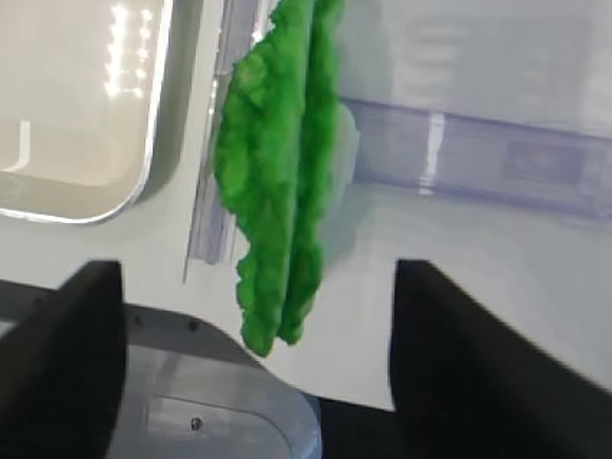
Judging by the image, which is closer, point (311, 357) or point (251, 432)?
point (311, 357)

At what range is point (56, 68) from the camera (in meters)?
0.278

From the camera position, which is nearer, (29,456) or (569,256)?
(29,456)

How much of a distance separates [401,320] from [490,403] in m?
0.035

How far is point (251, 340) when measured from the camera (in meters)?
0.191

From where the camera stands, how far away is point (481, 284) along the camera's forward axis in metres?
0.301

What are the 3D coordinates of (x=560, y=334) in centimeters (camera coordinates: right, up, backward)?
(10.5, -4.3, -30.6)

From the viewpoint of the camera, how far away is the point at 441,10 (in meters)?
0.272

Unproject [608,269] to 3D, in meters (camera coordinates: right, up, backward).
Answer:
(0.122, -0.016, -0.298)

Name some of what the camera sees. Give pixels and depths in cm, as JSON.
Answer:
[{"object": "lettuce", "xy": [282, 163], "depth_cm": 16.0}, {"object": "tray", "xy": [82, 55], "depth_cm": 27.6}]

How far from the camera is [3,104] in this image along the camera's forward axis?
282 mm

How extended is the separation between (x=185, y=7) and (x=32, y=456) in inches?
8.91

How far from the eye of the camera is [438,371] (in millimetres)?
100

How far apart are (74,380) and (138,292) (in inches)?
8.48

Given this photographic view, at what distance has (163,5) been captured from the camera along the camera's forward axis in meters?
0.271

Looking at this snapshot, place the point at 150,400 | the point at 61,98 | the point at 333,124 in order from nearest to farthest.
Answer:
the point at 333,124, the point at 61,98, the point at 150,400

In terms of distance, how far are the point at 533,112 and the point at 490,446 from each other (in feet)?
0.733

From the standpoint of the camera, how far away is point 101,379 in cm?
10.7
